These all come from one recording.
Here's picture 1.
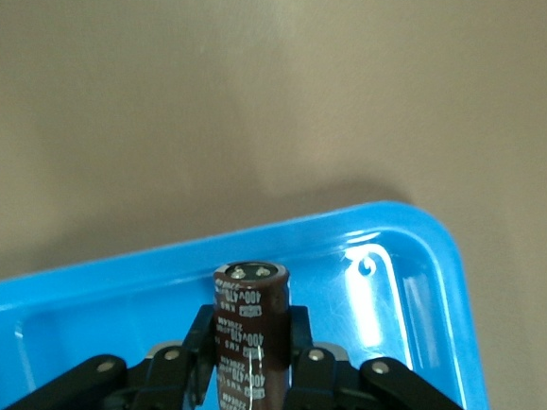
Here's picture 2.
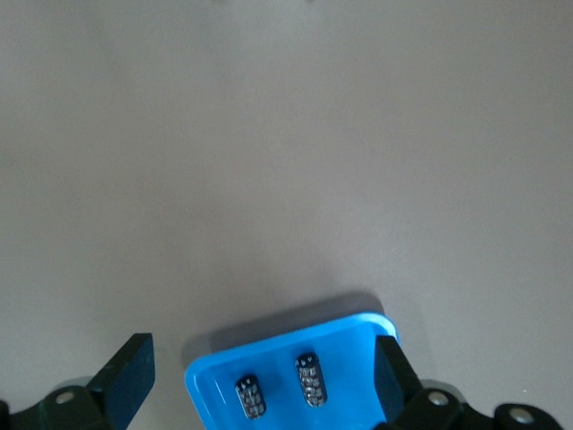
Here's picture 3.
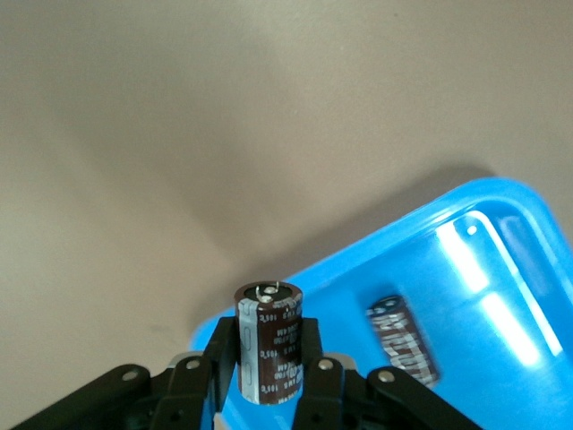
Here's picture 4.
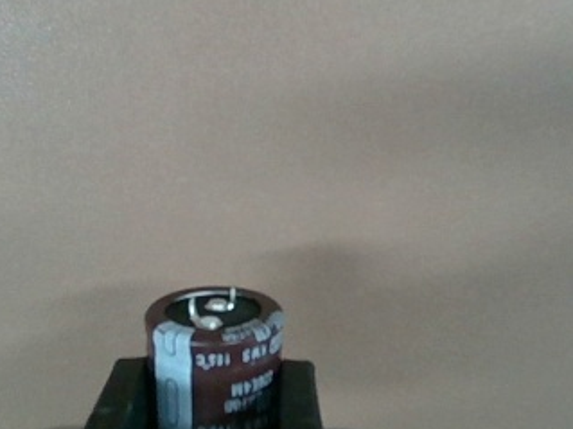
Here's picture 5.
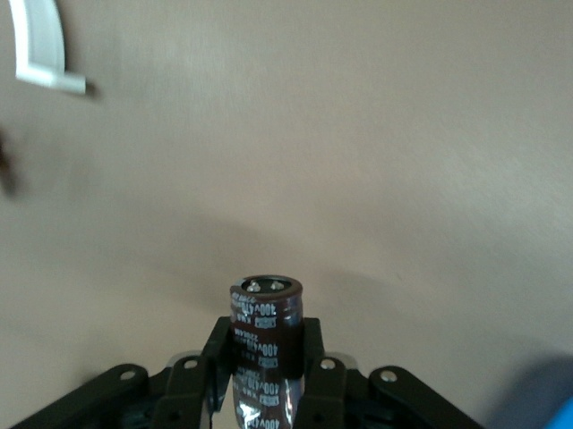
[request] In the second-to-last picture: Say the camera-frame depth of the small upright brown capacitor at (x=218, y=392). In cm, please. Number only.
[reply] 14
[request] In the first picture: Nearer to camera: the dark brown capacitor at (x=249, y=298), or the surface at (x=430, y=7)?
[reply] dark brown capacitor at (x=249, y=298)
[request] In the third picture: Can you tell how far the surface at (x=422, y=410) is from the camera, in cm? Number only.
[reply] 9
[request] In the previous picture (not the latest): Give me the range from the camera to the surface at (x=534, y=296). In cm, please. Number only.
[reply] 23
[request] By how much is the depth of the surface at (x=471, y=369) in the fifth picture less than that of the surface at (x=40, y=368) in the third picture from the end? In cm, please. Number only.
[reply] 9
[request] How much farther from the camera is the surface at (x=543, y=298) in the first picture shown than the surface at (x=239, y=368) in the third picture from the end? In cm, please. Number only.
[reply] 5
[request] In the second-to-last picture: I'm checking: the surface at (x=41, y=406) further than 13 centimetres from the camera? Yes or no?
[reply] Yes
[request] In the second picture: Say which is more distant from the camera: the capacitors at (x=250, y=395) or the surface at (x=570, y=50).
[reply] capacitors at (x=250, y=395)
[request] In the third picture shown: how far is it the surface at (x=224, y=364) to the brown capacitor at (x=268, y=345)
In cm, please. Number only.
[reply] 2
